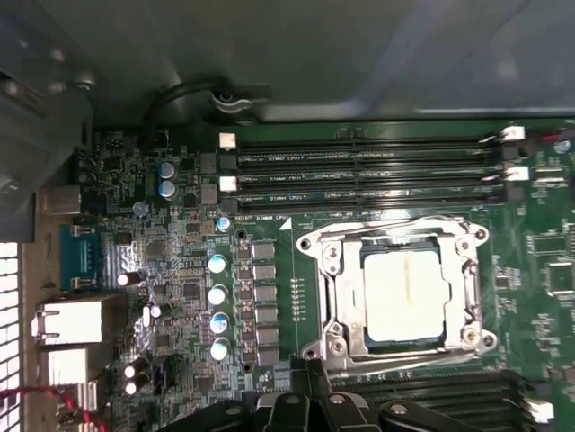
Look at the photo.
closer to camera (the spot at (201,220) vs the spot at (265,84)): The spot at (265,84)
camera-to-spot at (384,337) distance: 17.4 centimetres
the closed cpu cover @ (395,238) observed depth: 18.2 centimetres
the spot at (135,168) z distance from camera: 17.9 centimetres
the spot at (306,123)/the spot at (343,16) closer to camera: The spot at (343,16)
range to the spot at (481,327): 18.2 centimetres
